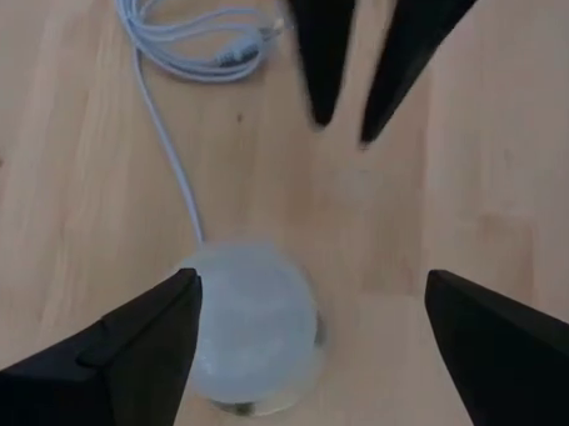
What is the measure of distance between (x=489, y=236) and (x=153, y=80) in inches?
10.99

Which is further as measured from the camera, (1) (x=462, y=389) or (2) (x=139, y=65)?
(2) (x=139, y=65)

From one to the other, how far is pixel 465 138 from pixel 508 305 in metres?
0.265

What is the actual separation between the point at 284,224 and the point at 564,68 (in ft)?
0.886

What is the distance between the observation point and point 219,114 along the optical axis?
0.305 metres

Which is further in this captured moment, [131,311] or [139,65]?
[139,65]

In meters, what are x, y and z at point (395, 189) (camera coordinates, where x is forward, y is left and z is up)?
(0.305, -0.083, 0.018)

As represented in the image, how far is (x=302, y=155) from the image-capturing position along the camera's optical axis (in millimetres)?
304

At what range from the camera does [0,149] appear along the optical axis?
0.934ft

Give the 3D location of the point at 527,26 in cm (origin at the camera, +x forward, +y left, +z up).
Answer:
(34.3, -20.4, 15.7)

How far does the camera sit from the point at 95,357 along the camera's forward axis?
6.0cm

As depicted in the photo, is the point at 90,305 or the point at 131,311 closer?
the point at 131,311

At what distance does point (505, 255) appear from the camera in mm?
303

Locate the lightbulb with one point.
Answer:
[250,319]

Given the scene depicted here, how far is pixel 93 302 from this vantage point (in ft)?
0.886

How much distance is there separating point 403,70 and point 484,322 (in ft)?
0.300

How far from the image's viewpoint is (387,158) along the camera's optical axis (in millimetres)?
309

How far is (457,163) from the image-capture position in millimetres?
314
